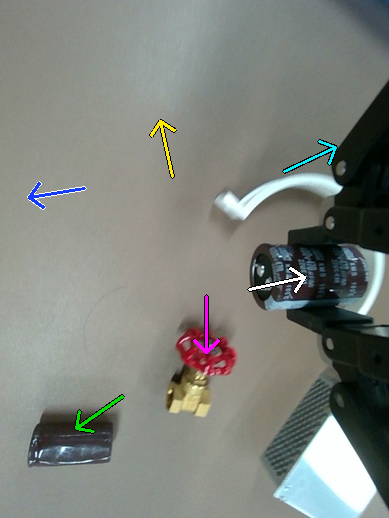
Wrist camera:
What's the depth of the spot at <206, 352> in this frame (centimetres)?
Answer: about 24.9 cm
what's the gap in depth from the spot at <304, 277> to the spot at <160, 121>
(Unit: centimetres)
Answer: about 13.1 cm
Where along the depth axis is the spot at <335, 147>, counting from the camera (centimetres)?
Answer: about 30.4 cm
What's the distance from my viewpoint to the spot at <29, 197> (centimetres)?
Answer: about 24.4 cm
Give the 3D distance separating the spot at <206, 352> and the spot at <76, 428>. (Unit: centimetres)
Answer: about 12.7 cm
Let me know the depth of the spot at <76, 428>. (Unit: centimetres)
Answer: about 25.7 cm
